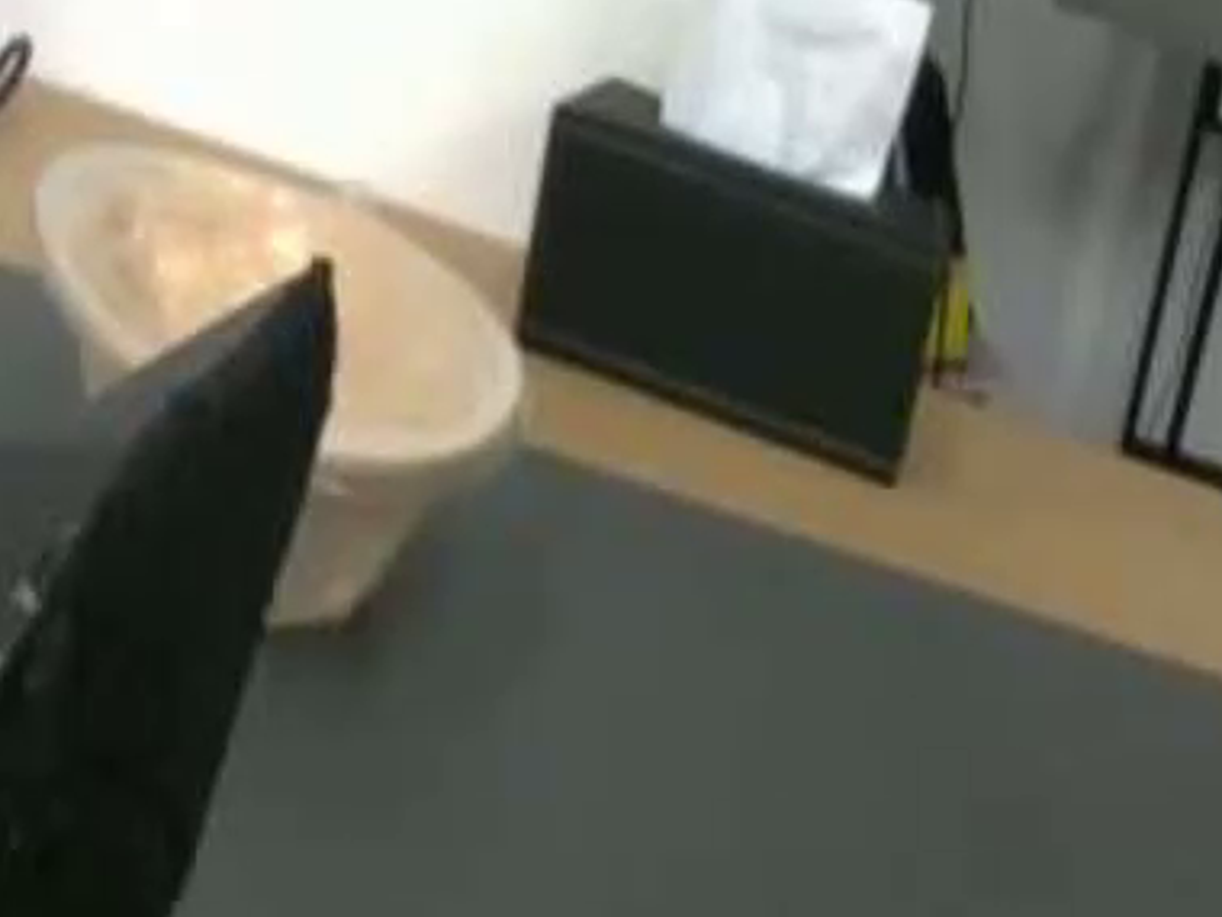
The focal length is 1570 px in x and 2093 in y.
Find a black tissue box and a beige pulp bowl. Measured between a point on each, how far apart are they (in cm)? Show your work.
Black tissue box: at (766, 300), depth: about 74.7 cm
Beige pulp bowl: at (165, 242), depth: about 55.2 cm
Difference in the image plane: about 20.8 cm
Depth difference = 74.7 - 55.2 = 19.5 cm
Total distance = sqrt(difference in the image plane^2 + depth difference^2) = sqrt(20.8^2 + 19.5^2) = 28.5 cm
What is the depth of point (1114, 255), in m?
3.228
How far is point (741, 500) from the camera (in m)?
0.680
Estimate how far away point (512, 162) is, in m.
0.913
